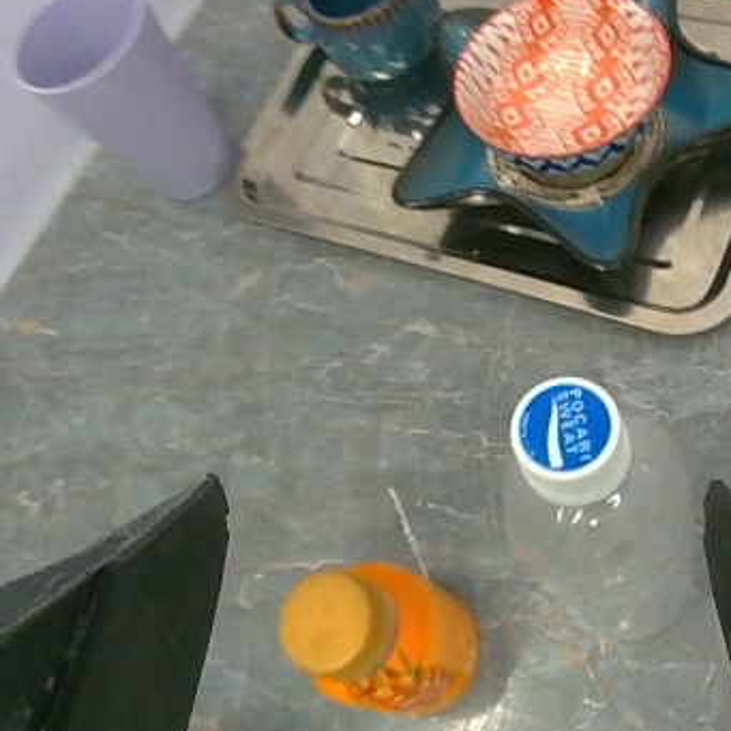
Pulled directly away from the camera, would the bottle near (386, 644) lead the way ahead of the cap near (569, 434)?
yes
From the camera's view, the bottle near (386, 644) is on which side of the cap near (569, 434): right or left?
left
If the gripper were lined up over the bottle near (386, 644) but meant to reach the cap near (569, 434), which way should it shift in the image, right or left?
right
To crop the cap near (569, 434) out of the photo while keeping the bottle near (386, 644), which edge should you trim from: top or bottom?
top
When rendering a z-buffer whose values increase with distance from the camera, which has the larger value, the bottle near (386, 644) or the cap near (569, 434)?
the bottle
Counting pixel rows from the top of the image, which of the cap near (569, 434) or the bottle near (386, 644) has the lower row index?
the cap
